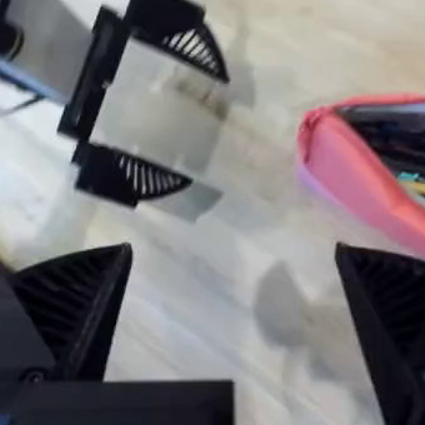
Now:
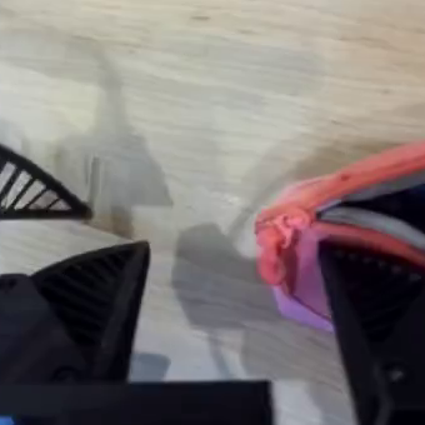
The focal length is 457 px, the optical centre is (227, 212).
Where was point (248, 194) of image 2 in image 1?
[300, 113]
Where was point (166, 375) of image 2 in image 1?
[220, 201]
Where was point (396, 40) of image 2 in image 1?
[406, 55]
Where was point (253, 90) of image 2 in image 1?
[321, 59]
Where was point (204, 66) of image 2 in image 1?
[299, 38]
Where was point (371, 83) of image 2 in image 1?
[386, 73]
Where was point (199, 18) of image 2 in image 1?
[305, 11]
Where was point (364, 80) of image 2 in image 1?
[382, 70]
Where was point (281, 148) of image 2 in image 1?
[326, 94]
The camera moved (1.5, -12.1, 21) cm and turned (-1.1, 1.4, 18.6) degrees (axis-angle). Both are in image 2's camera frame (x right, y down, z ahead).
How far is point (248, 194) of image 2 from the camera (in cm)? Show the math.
Match in image 1: (300, 113)
Lens distortion: small
With the camera's turn undone = (300, 113) rotated by (1.1, -1.4, -18.6) degrees = (252, 88)
Shift in y = 88 - 194 = -106 px
Pixels from centre = 88 - 212 = -124 px
Depth = (focal length * move down - pixels from centre * move ahead) / shift = (457 * (-12.1) - (-124) * 21) / (-106) = (-5529.7 - (-2604)) / (-106) = -2925.7 / (-106) = 27.6 cm
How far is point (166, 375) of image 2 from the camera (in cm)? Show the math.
Match in image 1: (220, 201)
Lens distortion: small
With the camera's turn undone = (220, 201) rotated by (1.1, -1.4, -18.6) degrees = (204, 197)
Shift in y = 197 - 375 = -178 px
Pixels from centre = 197 - 212 = -15 px
Depth = (focal length * move down - pixels from centre * move ahead) / shift = (457 * (-12.1) - (-15) * 21) / (-178) = (-5529.7 - (-315)) / (-178) = -5214.7 / (-178) = 29.3 cm
